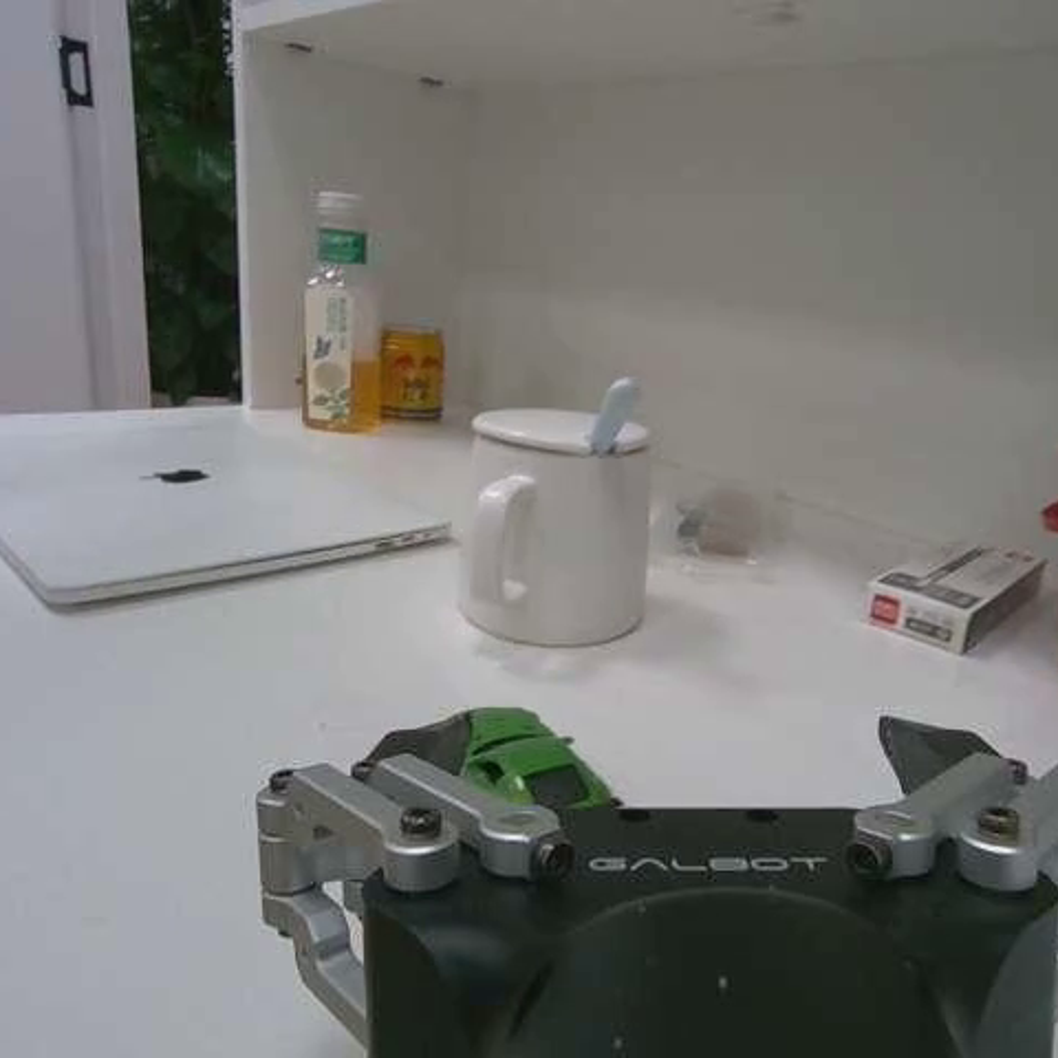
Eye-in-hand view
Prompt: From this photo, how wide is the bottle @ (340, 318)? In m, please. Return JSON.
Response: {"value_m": 0.062}

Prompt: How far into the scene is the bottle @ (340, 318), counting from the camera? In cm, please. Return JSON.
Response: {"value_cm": 76.0}

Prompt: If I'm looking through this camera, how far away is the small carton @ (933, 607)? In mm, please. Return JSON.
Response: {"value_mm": 456}

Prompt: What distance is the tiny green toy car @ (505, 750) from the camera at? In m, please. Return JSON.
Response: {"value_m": 0.267}

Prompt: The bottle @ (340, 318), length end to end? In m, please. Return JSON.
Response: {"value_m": 0.203}

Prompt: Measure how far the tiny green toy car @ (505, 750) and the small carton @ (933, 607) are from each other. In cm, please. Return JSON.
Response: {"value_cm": 27.5}

